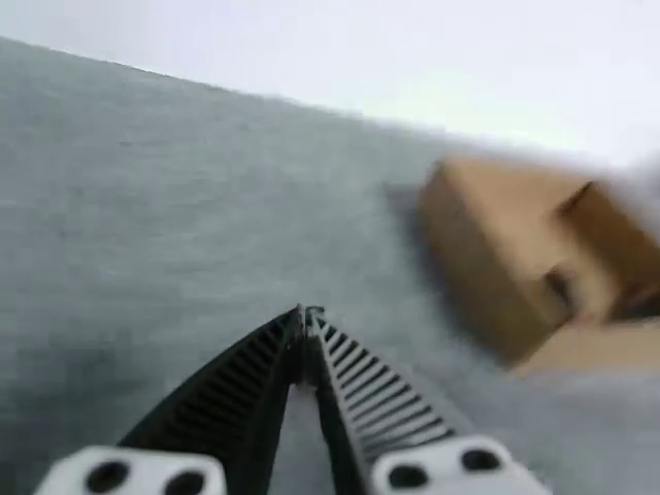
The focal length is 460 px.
[INFO] range to the spot at x=123, y=432 (centimeters): 18.6
[INFO] closer: the spot at x=380, y=152 or the spot at x=28, y=297: spot at x=28, y=297
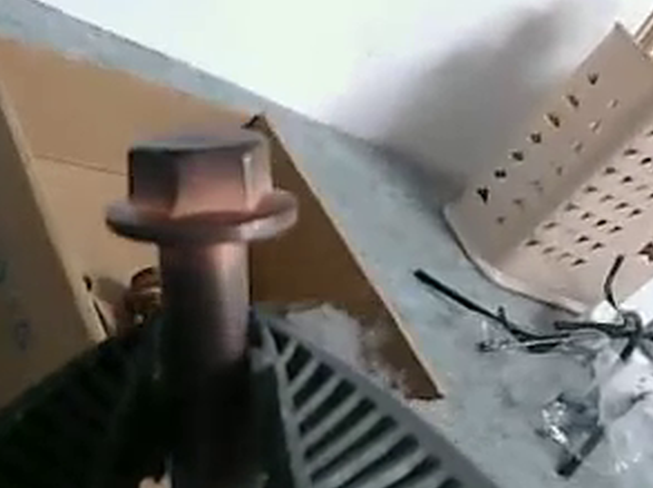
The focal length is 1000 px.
[INFO] range to the spot at x=480, y=235 (centimeters): 61.9
[INFO] closer: the spot at x=379, y=201 or the spot at x=103, y=72: spot at x=103, y=72
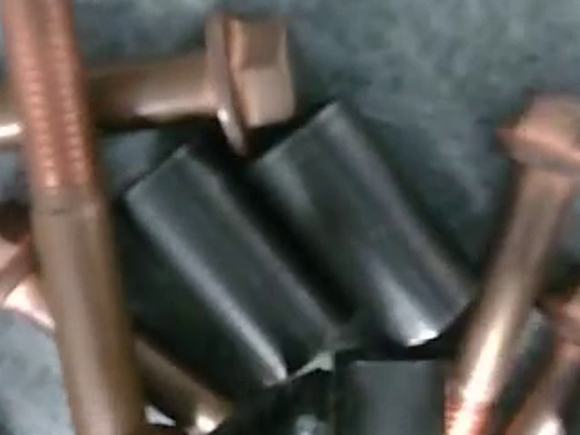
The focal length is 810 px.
[INFO] range to the spot at x=339, y=24 (centimeters): 10.1
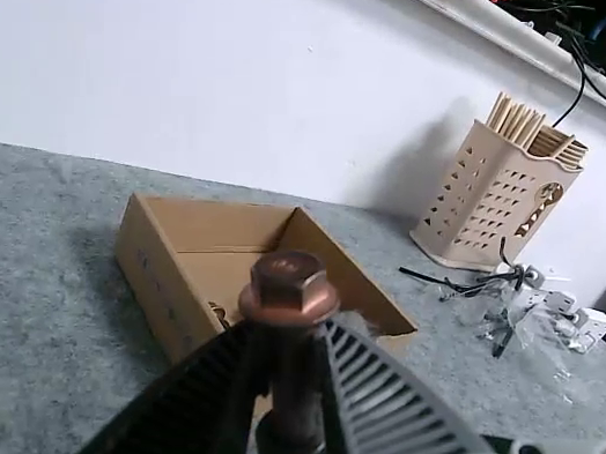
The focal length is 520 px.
[INFO] range to the spot at x=548, y=328 (centimeters): 47.7
